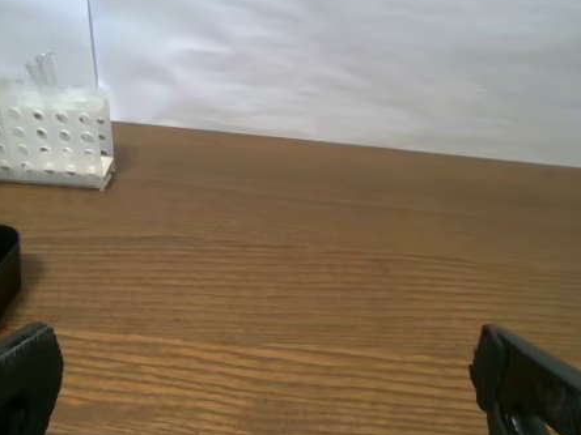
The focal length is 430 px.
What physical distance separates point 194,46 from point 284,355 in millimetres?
427

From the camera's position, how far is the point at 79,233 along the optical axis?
0.385 meters

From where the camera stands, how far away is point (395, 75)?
582 millimetres

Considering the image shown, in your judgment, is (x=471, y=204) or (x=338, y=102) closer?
(x=471, y=204)

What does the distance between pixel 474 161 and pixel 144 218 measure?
479 millimetres

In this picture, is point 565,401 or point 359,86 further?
point 359,86

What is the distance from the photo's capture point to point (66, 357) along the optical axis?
10.83 inches

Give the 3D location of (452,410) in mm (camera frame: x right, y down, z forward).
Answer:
(106, 128, 287)

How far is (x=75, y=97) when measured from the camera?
41.9 cm

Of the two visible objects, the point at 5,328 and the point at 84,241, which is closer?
the point at 5,328

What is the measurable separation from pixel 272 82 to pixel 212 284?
0.336 meters

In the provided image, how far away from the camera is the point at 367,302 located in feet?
1.192

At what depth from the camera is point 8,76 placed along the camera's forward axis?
1.835 feet

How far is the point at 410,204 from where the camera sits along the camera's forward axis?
1.687 feet

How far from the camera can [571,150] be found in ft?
2.140

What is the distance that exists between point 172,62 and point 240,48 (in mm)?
93

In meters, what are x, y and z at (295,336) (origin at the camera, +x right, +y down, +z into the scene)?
(0.003, 0.089, 0.320)

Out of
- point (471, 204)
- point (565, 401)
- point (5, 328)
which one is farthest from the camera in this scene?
point (471, 204)

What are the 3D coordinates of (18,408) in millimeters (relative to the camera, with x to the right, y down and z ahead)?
(-55, 39, 83)

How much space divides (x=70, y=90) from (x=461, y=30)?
0.470 metres

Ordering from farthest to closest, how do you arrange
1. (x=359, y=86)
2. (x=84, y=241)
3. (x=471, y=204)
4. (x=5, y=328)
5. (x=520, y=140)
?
(x=520, y=140)
(x=359, y=86)
(x=471, y=204)
(x=84, y=241)
(x=5, y=328)

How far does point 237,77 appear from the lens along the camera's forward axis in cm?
57.9

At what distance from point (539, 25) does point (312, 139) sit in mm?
316
